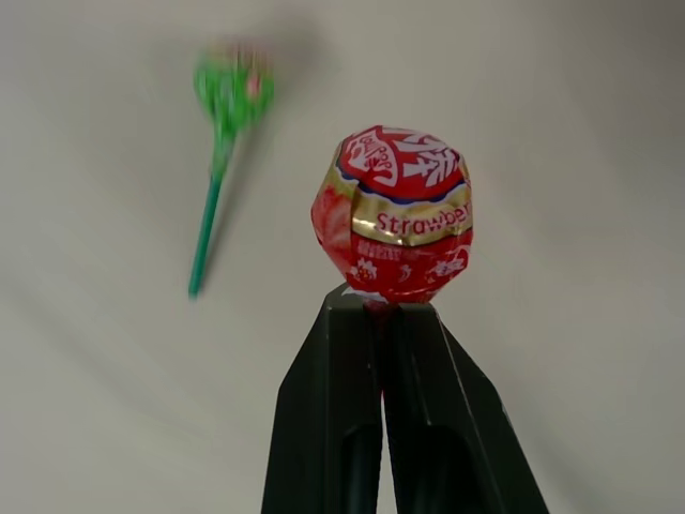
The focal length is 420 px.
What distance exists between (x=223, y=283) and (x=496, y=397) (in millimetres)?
157

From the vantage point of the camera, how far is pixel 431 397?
0.063 m

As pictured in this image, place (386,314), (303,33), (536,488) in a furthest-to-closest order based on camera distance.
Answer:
(303,33)
(386,314)
(536,488)

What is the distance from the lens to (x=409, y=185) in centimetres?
7.0

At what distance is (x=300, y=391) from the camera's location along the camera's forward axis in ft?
0.213

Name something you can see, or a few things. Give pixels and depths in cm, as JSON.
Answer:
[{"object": "red-wrapped lollipop", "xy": [393, 213], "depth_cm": 7.0}]

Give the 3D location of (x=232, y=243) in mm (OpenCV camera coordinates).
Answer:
(-51, -7, 194)

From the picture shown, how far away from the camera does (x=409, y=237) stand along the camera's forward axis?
0.070 m

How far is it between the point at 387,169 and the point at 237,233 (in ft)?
0.440

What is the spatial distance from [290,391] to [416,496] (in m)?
0.026

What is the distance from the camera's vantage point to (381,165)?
72 mm

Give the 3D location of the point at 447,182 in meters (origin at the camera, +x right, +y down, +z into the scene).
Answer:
(0.018, -0.013, 0.071)

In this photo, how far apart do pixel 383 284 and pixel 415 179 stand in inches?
0.75

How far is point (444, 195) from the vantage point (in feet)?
0.233

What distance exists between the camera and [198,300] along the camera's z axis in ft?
0.674

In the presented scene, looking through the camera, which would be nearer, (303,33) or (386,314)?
(386,314)

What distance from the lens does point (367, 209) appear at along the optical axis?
0.231 feet
